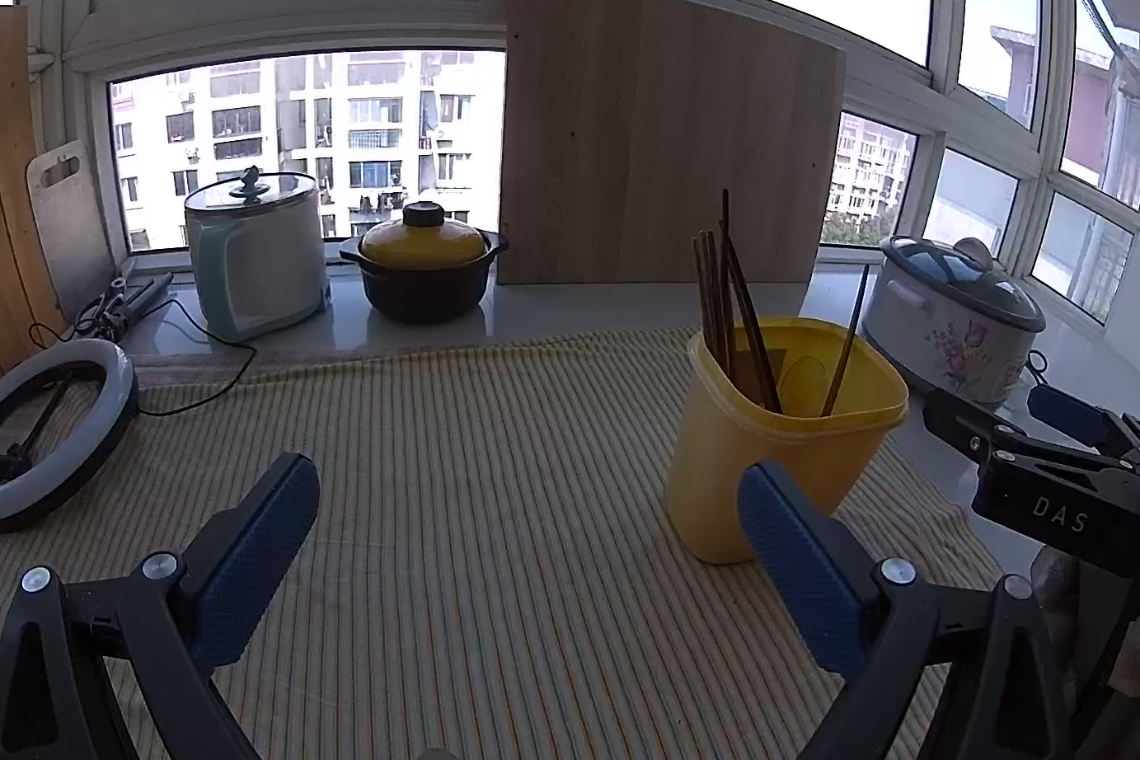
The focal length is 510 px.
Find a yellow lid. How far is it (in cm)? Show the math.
Location: (423, 240)
Endpoints: (364, 235), (480, 235)
Span in the image = 480 - 364 = 116 px
Actual span ~ 13.7 cm
Depth = focal length * actual span / span in the image = 510 * 13.7 / 116 = 60.2 cm
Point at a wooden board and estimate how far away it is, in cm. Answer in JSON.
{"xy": [638, 102], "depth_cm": 61.4}
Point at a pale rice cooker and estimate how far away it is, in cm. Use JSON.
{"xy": [950, 318], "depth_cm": 42.9}
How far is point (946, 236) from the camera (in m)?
1.026
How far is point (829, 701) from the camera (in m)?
0.197
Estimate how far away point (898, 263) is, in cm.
49.6
